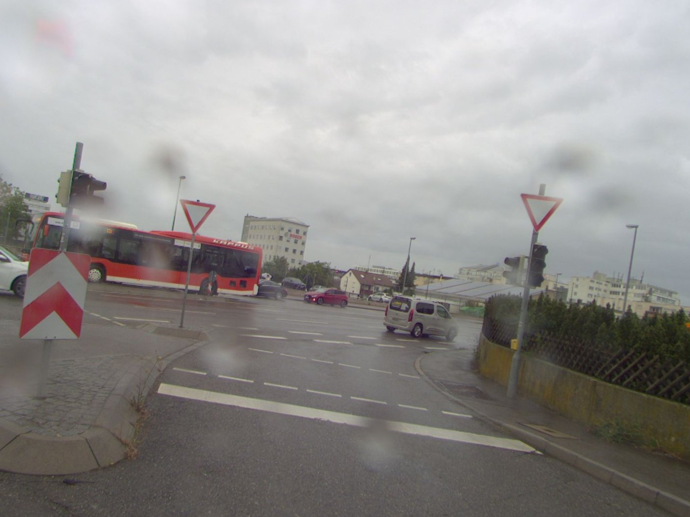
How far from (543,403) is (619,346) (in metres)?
2.15

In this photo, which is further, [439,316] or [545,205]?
[439,316]

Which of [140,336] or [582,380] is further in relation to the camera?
[140,336]

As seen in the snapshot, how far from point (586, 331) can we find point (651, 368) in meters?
1.70

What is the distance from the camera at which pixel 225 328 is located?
1401cm

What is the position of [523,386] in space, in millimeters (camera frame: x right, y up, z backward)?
(3805, -2647, -10525)

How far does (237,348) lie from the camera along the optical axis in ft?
34.6

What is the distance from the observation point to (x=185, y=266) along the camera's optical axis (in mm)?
25182

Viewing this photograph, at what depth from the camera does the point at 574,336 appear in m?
9.43

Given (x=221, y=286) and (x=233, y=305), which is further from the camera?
(x=221, y=286)

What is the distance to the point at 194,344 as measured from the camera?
9912mm

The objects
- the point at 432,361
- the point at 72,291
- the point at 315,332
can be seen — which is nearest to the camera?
the point at 72,291

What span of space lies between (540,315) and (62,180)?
9973mm

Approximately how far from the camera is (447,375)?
1214 centimetres

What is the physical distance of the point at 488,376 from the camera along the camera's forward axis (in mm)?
12582

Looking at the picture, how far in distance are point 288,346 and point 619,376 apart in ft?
24.3

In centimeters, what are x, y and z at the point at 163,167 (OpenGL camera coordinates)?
(-416, 198, -1086)

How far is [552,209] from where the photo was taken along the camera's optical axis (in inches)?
397

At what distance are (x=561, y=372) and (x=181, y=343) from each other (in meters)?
7.30

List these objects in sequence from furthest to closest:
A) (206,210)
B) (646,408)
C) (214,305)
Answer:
(214,305)
(206,210)
(646,408)

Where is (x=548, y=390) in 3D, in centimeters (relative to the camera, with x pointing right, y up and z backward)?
(390, -247, -954)

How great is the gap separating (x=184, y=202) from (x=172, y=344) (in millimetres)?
3148

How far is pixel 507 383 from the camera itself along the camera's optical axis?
1136cm
